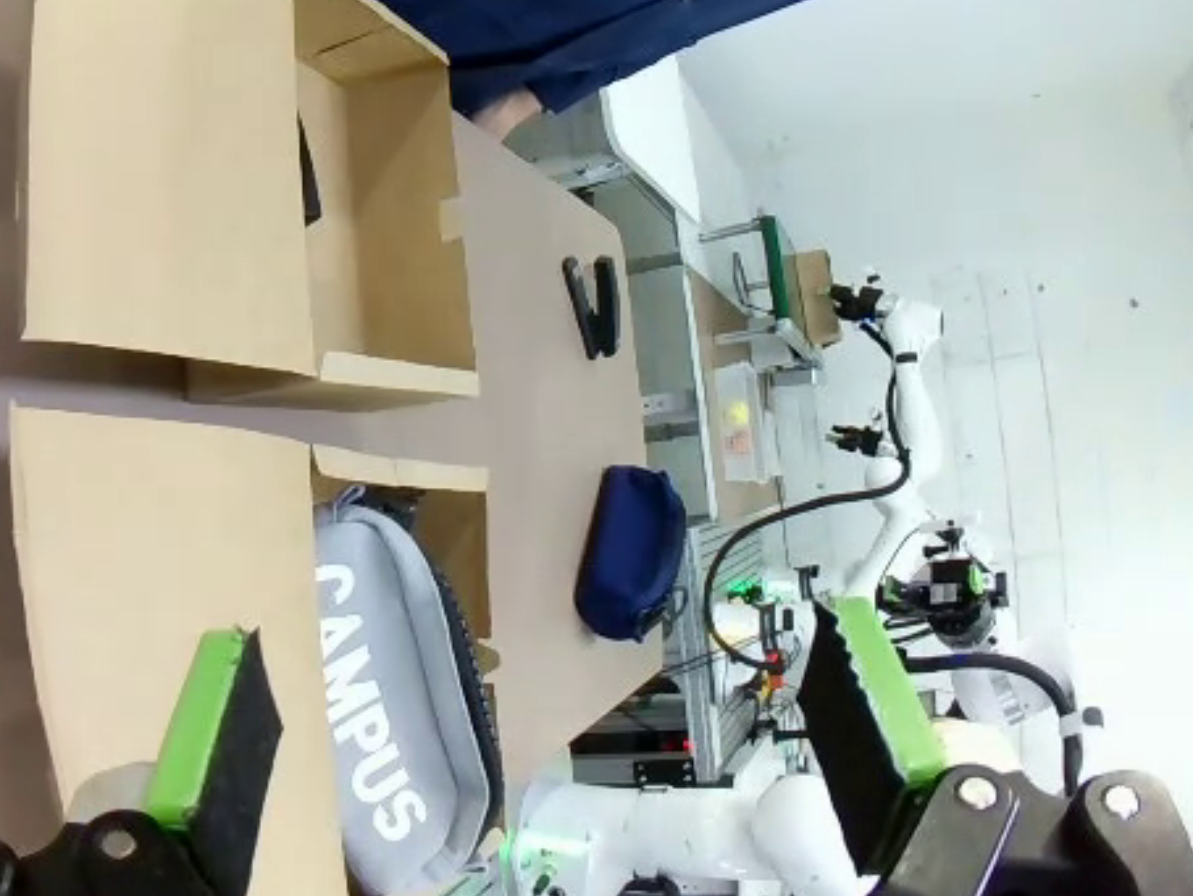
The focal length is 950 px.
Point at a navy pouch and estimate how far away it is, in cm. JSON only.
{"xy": [637, 537], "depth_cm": 101.6}
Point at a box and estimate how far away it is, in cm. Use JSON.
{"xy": [193, 32], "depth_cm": 38.2}
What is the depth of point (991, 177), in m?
3.39
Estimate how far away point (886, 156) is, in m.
3.62
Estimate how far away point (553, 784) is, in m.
1.10
